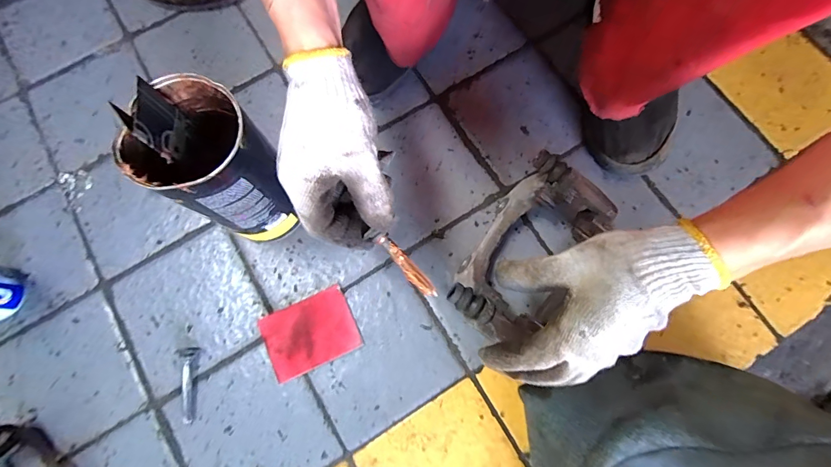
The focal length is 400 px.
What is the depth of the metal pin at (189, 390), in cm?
43.0
